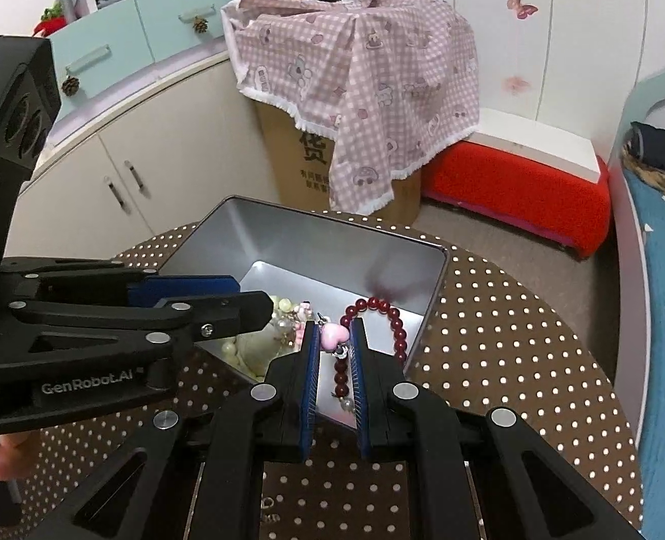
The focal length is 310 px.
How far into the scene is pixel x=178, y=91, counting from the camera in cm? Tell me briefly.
69.0 centimetres, roughly.
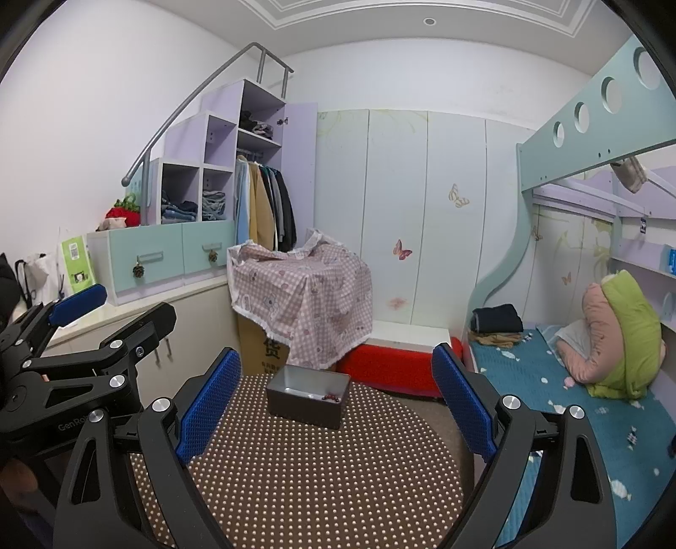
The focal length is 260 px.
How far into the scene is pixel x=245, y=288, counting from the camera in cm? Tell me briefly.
123.1 centimetres, roughly.
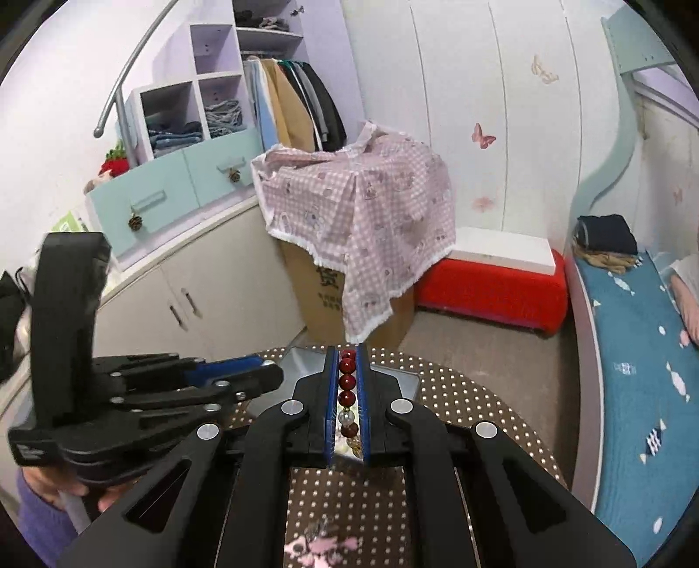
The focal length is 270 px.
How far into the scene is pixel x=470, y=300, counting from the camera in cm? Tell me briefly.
120.7 centimetres, roughly.
